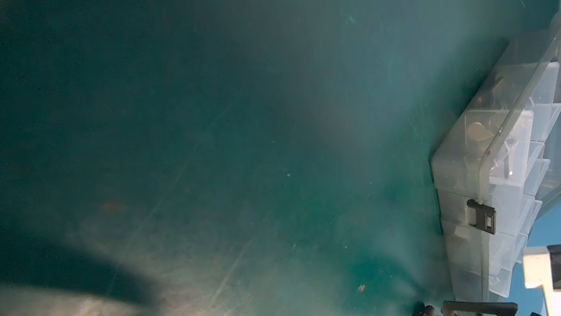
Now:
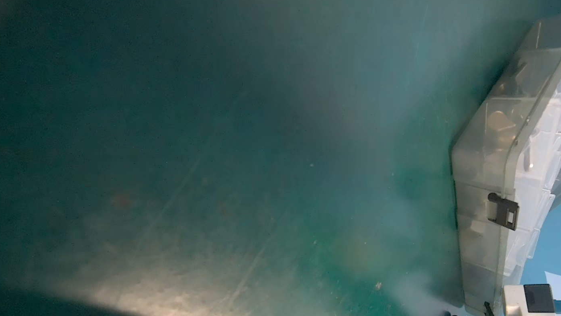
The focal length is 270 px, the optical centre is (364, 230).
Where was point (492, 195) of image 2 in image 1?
[470, 201]
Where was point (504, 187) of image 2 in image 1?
[480, 193]
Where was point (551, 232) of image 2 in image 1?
[546, 238]
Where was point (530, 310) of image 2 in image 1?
moved
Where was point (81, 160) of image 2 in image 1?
[78, 173]
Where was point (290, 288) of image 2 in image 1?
[271, 288]
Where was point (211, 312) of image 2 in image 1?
[195, 308]
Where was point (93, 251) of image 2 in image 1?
[87, 251]
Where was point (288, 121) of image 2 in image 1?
[265, 136]
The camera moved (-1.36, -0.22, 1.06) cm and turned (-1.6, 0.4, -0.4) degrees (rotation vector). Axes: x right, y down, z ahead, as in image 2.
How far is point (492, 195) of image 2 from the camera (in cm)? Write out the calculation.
Same point in image 1: (470, 201)
Lens distortion: small
Corrected for the turn = (470, 201) rotated by (1.6, -0.4, 0.4) degrees = (468, 194)
Parallax in x = 468 - 492 = -24 px
Pixels from centre = 468 - 364 = 104 px
Depth = (focal length * move right - pixels from centre * move ahead) / parallax = (270 * (-1.36) - 104 * 1.06) / (-24) = (-367.2 - 110.24) / (-24) = -477.44 / (-24) = 19.9 cm
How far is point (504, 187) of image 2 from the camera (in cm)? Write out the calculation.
Same point in image 1: (480, 193)
Lens distortion: small
Corrected for the turn = (480, 193) rotated by (1.6, -0.4, 0.4) degrees = (479, 186)
Parallax in x = 479 - 504 = -25 px
Pixels from centre = 479 - 364 = 115 px
Depth = (focal length * move right - pixels from centre * move ahead) / parallax = (270 * (-1.36) - 115 * 1.06) / (-25) = (-367.2 - 121.9) / (-25) = -489.1 / (-25) = 19.6 cm
